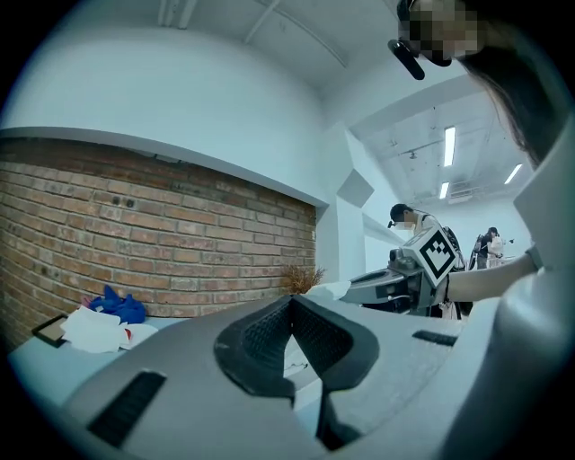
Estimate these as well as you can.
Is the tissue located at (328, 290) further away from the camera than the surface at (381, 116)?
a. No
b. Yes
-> a
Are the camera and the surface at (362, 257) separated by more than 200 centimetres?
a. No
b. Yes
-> a
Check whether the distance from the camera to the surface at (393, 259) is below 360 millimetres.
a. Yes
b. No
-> a
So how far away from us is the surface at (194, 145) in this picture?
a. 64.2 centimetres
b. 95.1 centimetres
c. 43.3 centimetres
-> c
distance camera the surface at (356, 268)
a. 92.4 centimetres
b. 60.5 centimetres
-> a
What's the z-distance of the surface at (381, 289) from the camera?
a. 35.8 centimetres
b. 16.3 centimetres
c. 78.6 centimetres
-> b
